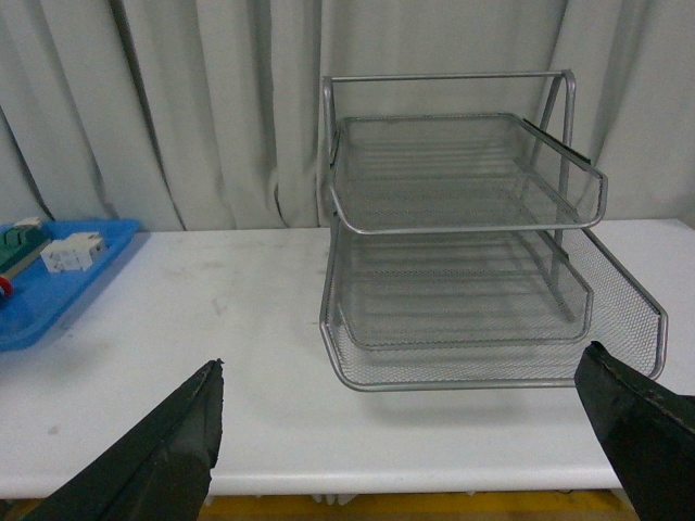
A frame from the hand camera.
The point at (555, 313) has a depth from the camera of 0.529 meters.
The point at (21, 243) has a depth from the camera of 0.665 meters.
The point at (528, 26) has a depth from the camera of 0.594 meters.
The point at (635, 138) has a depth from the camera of 0.659 meters.
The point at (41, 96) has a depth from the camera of 0.619 meters.
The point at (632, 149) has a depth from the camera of 0.669 meters.
